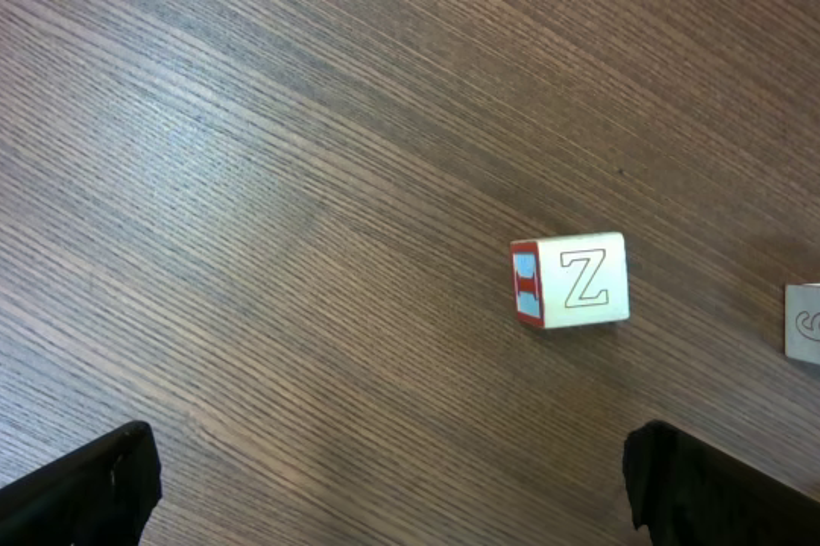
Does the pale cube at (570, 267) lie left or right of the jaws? right
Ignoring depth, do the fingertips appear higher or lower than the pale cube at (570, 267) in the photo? lower
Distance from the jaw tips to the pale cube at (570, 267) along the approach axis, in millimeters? 77 mm
